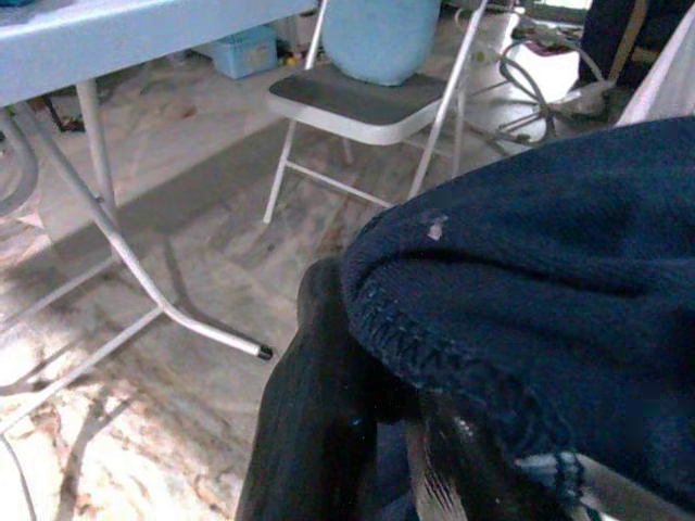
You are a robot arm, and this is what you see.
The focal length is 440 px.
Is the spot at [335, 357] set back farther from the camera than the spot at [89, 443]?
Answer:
No.
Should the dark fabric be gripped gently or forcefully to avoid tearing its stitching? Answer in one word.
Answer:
Gently
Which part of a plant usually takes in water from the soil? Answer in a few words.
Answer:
The roots
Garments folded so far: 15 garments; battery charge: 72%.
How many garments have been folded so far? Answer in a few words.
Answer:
15 garments
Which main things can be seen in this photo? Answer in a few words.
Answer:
Folding chair, table, navy cloth, black gripper, blue cushion
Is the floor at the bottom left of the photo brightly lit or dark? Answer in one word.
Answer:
Bright
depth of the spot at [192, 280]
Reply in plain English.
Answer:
Somewhere near 106 centimetres.
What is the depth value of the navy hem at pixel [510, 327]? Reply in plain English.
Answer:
Somewhere near 6 centimetres.
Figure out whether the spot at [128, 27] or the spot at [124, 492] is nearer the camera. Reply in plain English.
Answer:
The closer one is the spot at [128, 27].
